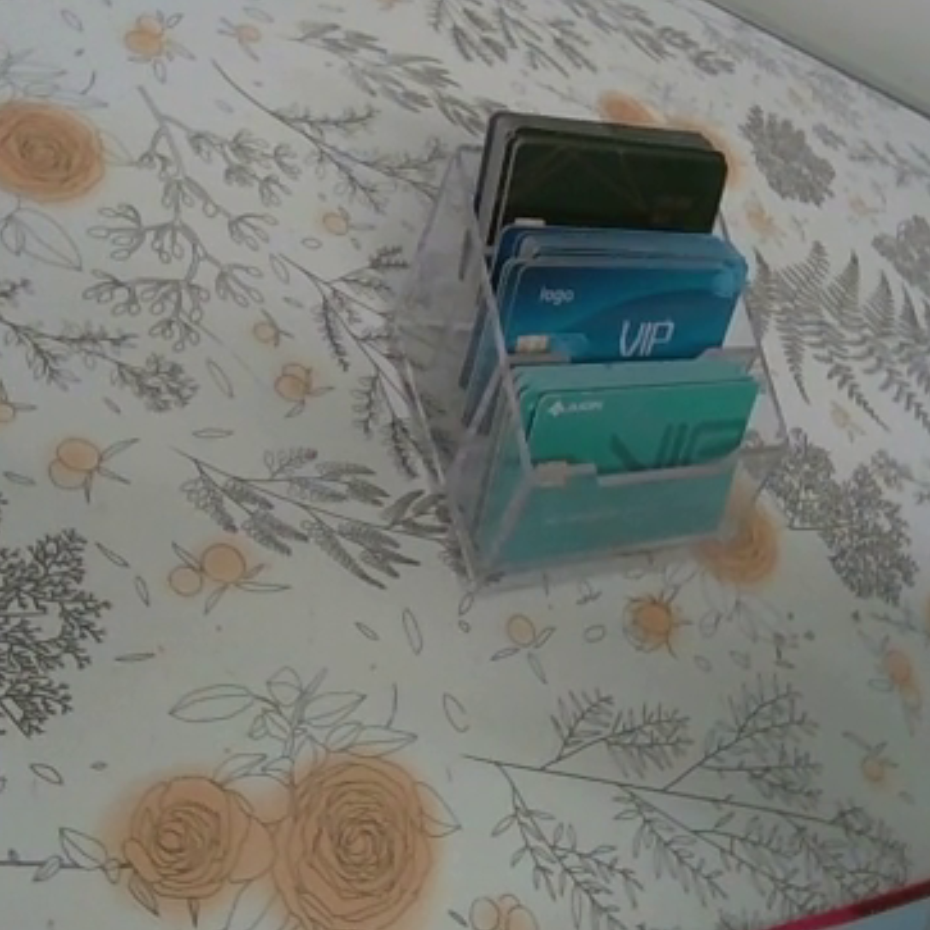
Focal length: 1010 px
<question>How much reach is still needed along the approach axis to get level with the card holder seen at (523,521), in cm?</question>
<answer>About 17.1 cm along the axis.</answer>
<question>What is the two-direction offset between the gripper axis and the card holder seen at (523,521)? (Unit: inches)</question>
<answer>Shift 0.7 in to the right and 3.7 in down.</answer>
